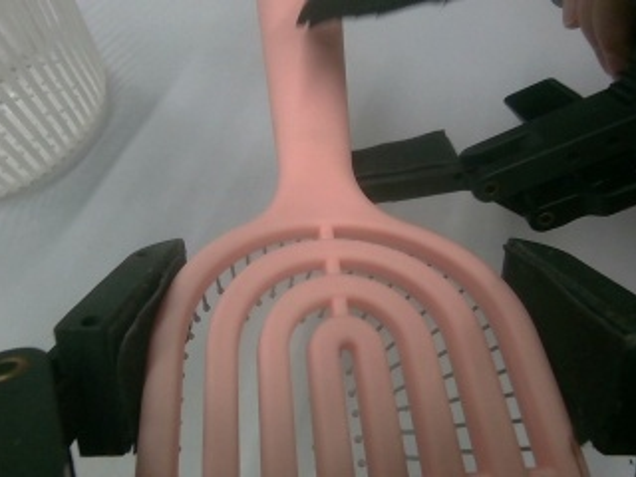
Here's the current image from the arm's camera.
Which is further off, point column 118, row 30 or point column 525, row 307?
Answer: point column 118, row 30
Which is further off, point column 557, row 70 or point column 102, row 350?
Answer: point column 557, row 70
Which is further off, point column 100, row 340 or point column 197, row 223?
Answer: point column 197, row 223
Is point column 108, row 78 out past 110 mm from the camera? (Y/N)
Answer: Y.
